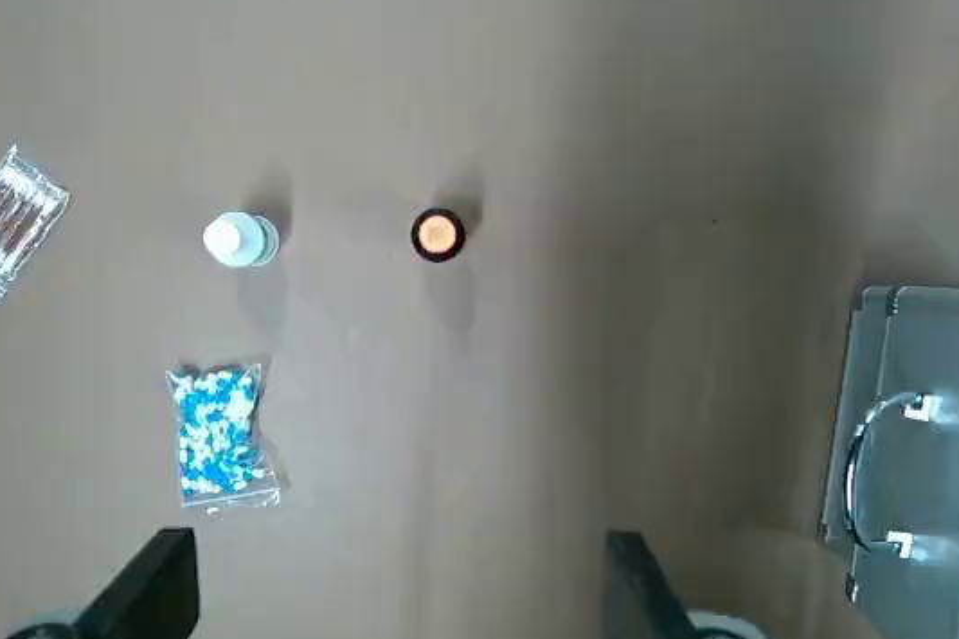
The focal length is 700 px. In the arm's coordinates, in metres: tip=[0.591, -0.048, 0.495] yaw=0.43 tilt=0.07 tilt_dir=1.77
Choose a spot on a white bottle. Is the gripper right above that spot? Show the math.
White bottle: at (241, 238)
Where the gripper would land: (434, 338)
Error right in the image ≈ -0.152 m
Error up in the image ≈ 0.089 m
Image right, in the arm's axes = (cos(yaw), sin(yaw)) = (cos(0.43), sin(0.43)) = (0.909, 0.417)
Image up, in the arm's axes = (-sin(yaw), cos(yaw)) = (-0.417, 0.909)
Move = error right × image right + error up × image up = -0.152 × (0.909, 0.417) + 0.089 × (-0.417, 0.909) = (-0.175, 0.018) m
New position = tip + move = (0.591, -0.048) + (-0.175, 0.018) = (0.416, -0.030) m
Distance to move = √((-0.175)² + 0.018²) = 0.176 m
Lined up (within 0.02 m)? 0.176 ≥ 0.02, so no
